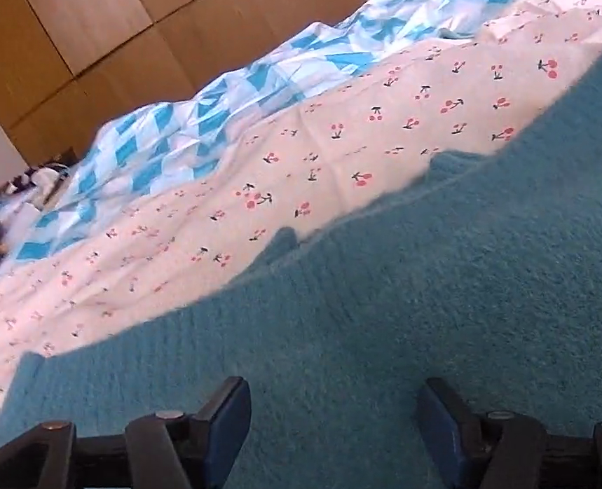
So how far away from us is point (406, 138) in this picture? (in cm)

35.3 centimeters

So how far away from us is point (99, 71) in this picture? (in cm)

194.5 centimeters

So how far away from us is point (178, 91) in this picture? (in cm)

203.7 centimeters

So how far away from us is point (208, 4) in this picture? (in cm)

190.3 centimeters

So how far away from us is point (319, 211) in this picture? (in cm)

32.7 centimeters

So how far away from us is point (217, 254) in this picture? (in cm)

34.4 centimeters

